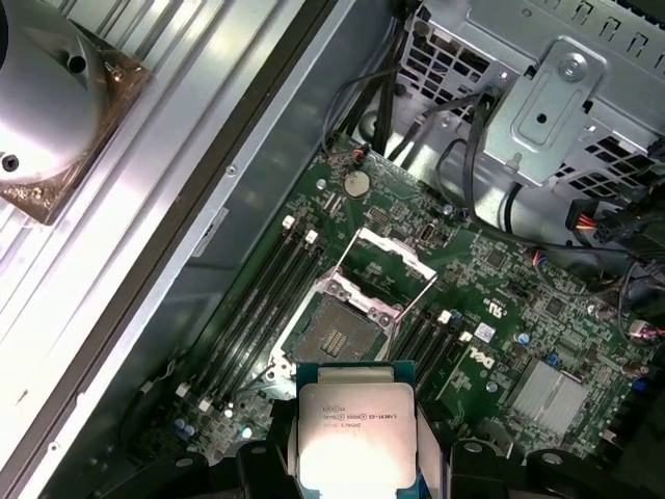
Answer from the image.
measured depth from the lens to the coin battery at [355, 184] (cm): 32
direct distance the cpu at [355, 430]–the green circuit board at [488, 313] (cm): 21
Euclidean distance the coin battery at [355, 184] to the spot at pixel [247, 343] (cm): 15
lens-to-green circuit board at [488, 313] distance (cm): 32
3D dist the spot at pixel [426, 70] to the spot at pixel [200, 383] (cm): 29
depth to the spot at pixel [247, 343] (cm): 32
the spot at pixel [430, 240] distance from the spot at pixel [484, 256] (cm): 4
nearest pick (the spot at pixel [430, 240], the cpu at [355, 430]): cpu at [355, 430]
